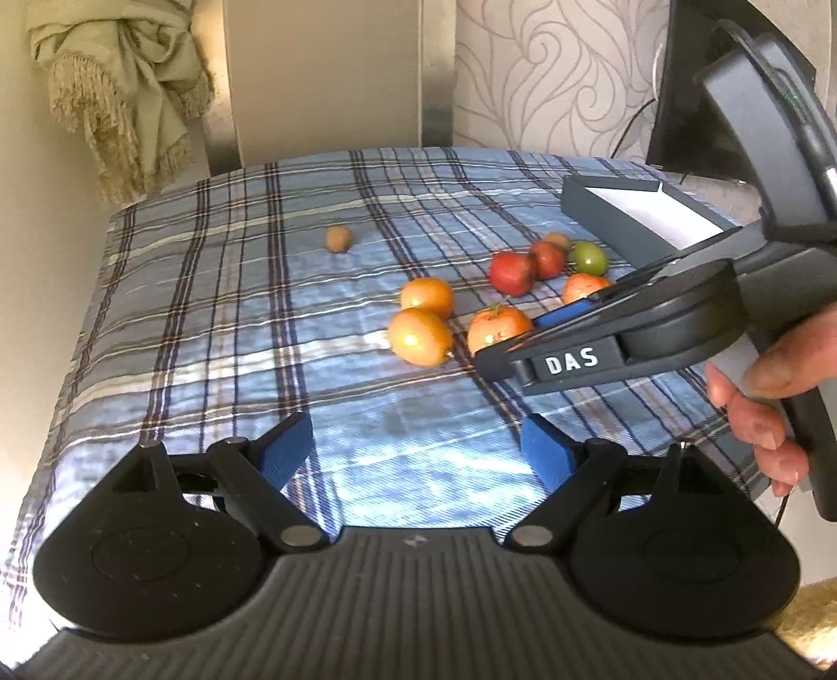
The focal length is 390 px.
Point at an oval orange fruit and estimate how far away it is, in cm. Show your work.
Location: (419, 336)
Endpoints: (390, 322), (450, 352)
Apparent size = sqrt((450 - 390)**2 + (352 - 322)**2) = 67 px
Actual size ~ 3.7 cm
Distance = focal length * actual size / apparent size = 390 * 3.7 / 67 = 21.5 cm
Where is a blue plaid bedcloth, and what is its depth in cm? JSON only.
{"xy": [225, 322], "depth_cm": 25.4}
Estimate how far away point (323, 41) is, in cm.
43.9
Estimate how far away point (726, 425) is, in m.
0.17
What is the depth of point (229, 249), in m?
0.34
